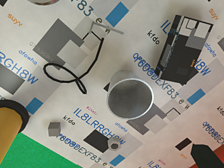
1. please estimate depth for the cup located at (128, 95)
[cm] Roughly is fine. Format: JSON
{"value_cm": 42}
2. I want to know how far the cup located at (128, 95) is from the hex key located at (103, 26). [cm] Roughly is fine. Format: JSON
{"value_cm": 17}
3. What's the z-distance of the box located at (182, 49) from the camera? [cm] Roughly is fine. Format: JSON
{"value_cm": 35}
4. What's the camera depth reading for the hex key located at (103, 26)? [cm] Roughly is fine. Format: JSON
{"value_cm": 36}
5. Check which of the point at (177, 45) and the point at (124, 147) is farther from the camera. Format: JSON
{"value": "point at (124, 147)"}
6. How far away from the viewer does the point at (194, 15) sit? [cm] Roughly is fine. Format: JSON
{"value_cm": 37}
